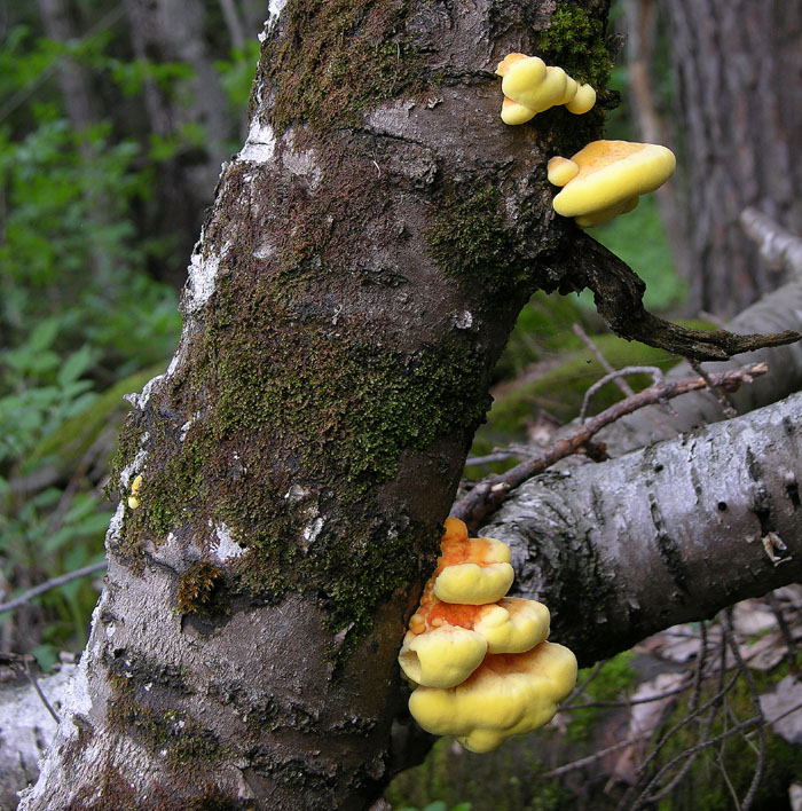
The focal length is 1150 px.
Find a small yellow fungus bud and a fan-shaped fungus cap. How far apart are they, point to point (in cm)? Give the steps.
Small yellow fungus bud: pixel (539, 88), depth ≈ 73.9 cm
Fan-shaped fungus cap: pixel (498, 698), depth ≈ 76.0 cm
Difference in the image plane ≈ 39.7 cm
Depth difference = 76.0 - 73.9 = 2.1 cm
Total distance = sqrt(difference in the image plane^2 + depth difference^2) = sqrt(39.7^2 + 2.1^2) = 39.8 cm
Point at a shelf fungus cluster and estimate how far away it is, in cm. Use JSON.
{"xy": [481, 648], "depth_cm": 75.0}
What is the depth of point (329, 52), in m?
0.778
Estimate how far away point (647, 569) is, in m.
0.904
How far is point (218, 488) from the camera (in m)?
0.767
